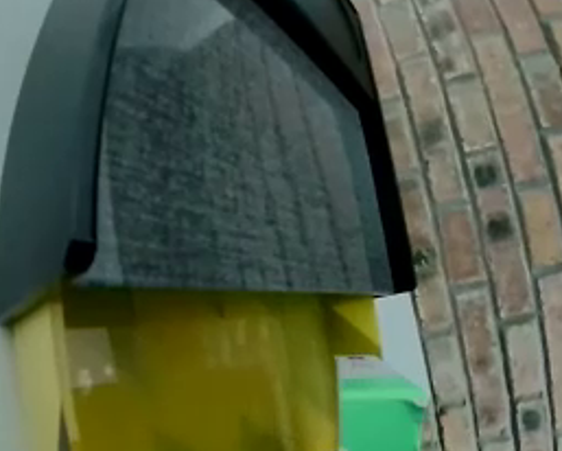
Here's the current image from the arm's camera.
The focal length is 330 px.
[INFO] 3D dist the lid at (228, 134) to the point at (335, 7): 18.4 cm
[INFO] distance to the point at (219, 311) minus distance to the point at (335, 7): -7.2 cm
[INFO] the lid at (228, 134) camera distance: 12.0 cm
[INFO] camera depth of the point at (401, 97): 48.9 cm
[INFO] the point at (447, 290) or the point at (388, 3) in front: the point at (447, 290)
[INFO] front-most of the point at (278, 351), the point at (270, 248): the point at (270, 248)
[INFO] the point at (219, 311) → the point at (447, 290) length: 37.6 cm
